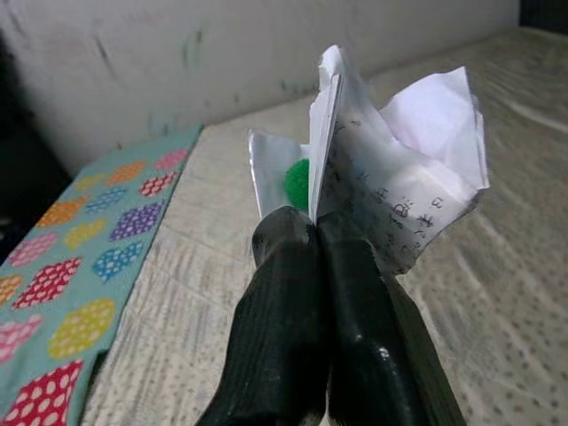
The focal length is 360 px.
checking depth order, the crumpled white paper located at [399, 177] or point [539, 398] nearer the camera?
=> the crumpled white paper located at [399, 177]
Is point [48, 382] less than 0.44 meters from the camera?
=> no
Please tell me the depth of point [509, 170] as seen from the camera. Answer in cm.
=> 67.3 centimeters
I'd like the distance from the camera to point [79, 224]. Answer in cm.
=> 103.1 centimeters
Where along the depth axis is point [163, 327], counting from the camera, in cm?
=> 62.0 centimeters
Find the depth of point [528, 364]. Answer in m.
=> 0.399 meters
